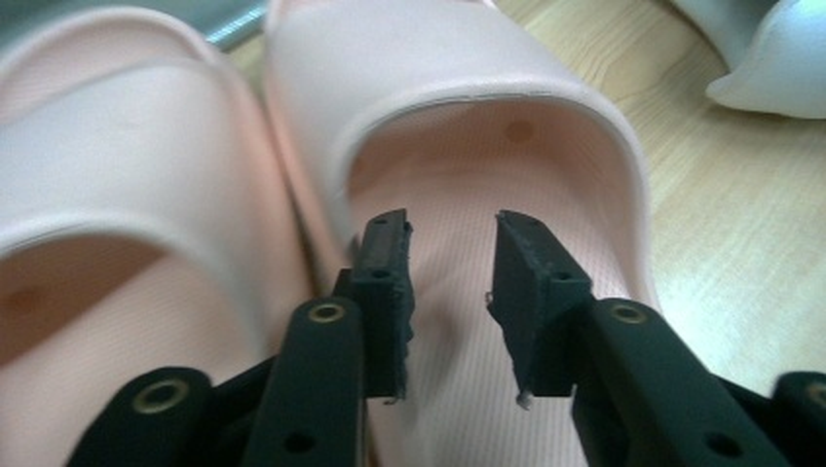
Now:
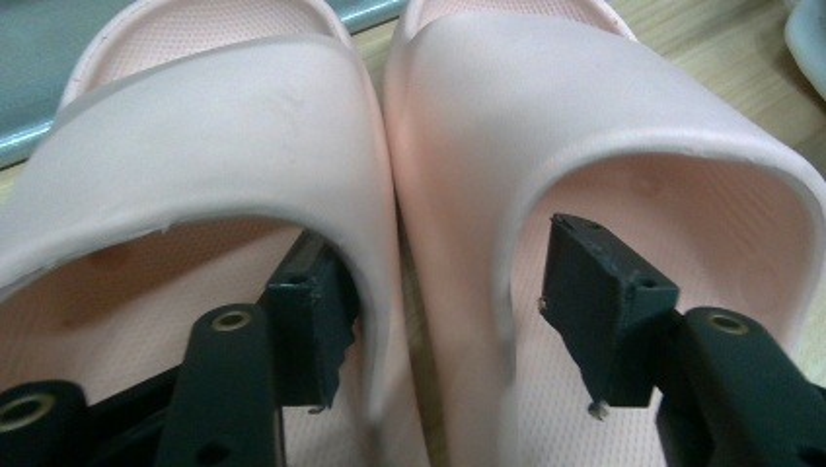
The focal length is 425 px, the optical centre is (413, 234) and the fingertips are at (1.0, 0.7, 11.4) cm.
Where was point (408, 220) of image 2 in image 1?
[304, 216]
